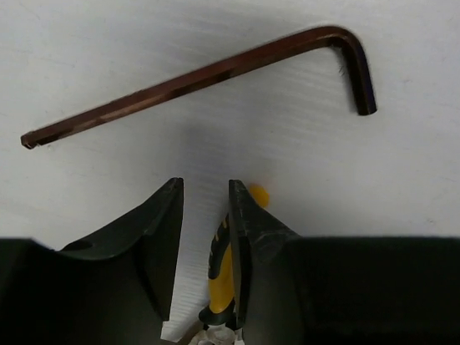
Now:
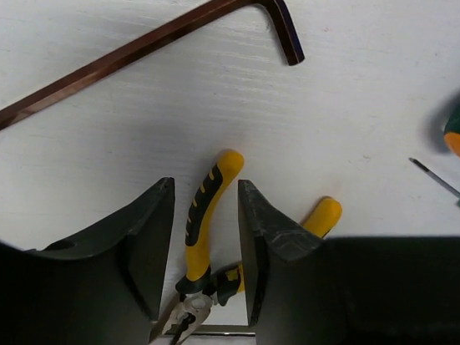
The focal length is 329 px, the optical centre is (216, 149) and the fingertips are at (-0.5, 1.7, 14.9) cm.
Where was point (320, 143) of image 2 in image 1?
[380, 198]
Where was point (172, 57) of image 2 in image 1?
[232, 90]
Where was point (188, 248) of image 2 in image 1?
[210, 281]
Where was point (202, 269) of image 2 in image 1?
[225, 303]
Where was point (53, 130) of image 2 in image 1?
[105, 146]
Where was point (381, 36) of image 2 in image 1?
out of view
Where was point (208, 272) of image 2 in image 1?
[231, 307]
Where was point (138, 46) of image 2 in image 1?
[199, 77]
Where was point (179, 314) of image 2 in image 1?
[201, 341]
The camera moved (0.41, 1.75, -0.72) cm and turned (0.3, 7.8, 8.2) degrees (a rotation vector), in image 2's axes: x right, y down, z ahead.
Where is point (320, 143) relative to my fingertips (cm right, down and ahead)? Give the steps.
Match in image 1: (380, 198)
Lens distortion: small
With the camera's turn undone = (380, 198) rotated by (-0.3, -7.8, -8.2) degrees = (333, 177)
Parallax in y = 177 − 143 = 34 px
Pixels from centre = 177 − 149 = 28 px
Depth = (focal length × move down − pixels from centre × move ahead) ÷ parallax = (329 × 1.75 − 28 × (-0.72)) ÷ 34 = (575.75 − (-20.16)) ÷ 34 = 595.91 ÷ 34 = 17.5 cm
Right of the camera = (x − centre x) × depth ÷ focal length = (320 − 216) × 17.5 ÷ 329 = 5.5 cm
Down from the camera = (y − centre y) × depth ÷ focal length = (143 − 149) × 17.5 ÷ 329 = -0.3 cm
From the fingertips = (right, down, depth) − fingertips = (5.5, -0.3, 17.5) − (-0.5, 1.7, 14.9) = (6.0, -2.0, 2.6) cm
Between the fingers? no
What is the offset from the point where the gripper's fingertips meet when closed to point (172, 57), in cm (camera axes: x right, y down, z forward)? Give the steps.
Match in image 1: (232, 90)
Lens distortion: small
With the camera's turn undone = (232, 90) rotated by (-0.3, -7.8, -8.2) degrees = (179, 93)
Parallax in y = 93 − 57 = 36 px
Pixels from centre = 93 − 149 = -56 px
Depth = (focal length × move down − pixels from centre × move ahead) ÷ parallax = (329 × 1.75 − (-56) × (-0.72)) ÷ 36 = (575.75 − 40.32) ÷ 36 = 535.43 ÷ 36 = 14.9 cm
Right of the camera = (x − centre x) × depth ÷ focal length = (172 − 216) × 14.9 ÷ 329 = -2.0 cm
Down from the camera = (y − centre y) × depth ÷ focal length = (57 − 149) × 14.9 ÷ 329 = -4.2 cm
From the fingertips = (right, down, depth) − fingertips = (-2.0, -4.2, 14.9) − (-0.5, 1.7, 14.9) = (-1.5, -5.9, 0.0) cm
Between the fingers? no
